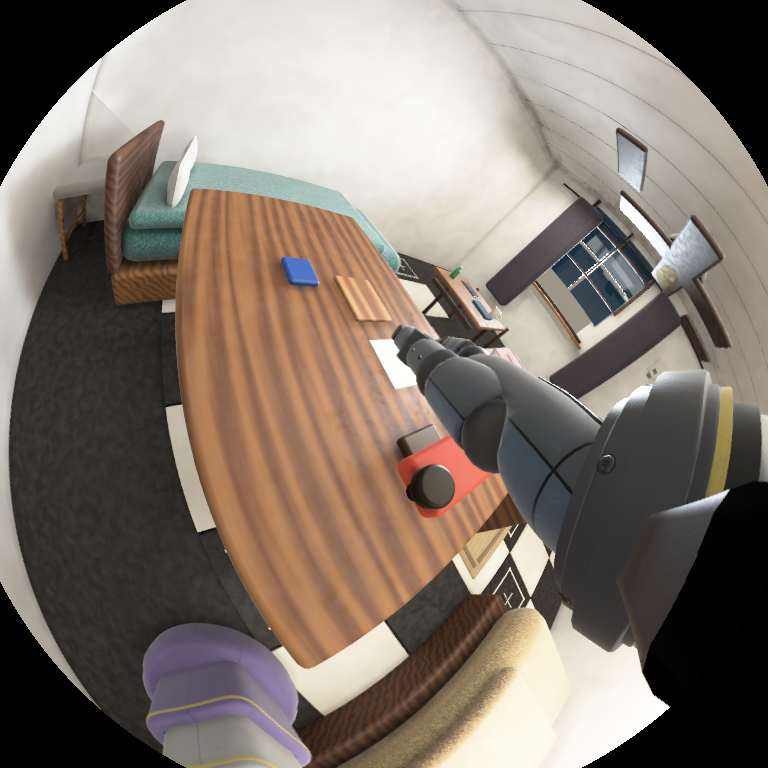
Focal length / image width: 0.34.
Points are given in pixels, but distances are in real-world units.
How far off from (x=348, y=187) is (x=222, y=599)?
120.01 inches

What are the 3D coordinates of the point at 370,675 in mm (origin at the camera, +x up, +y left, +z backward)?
(-1324, 61, -640)

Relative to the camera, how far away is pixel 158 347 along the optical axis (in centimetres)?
93.1

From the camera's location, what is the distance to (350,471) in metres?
0.393

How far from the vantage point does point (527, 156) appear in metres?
2.118

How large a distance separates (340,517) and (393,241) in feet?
10.860

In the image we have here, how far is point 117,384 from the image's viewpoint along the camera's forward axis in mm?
725

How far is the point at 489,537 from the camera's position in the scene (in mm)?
1475

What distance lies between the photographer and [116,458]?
23.99 inches

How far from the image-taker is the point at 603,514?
0.092 ft

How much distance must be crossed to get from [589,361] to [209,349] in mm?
3737

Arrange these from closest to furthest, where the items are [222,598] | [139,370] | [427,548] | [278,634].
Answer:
[278,634] → [427,548] → [222,598] → [139,370]

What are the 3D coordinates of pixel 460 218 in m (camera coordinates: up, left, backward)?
(2.288, -1.057, -2.990)

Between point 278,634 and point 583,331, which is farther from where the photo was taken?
point 583,331

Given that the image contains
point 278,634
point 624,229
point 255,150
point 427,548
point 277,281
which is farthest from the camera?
point 624,229

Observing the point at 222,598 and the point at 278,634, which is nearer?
the point at 278,634

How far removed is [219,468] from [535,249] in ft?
13.182

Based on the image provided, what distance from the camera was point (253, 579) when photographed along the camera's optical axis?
8.97 inches

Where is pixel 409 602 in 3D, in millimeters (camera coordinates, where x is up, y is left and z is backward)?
(-1089, -127, -973)

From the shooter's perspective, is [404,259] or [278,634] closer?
[278,634]

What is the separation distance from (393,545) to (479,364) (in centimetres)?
38.0

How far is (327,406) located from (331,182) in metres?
2.408

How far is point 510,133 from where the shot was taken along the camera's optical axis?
5.732 feet
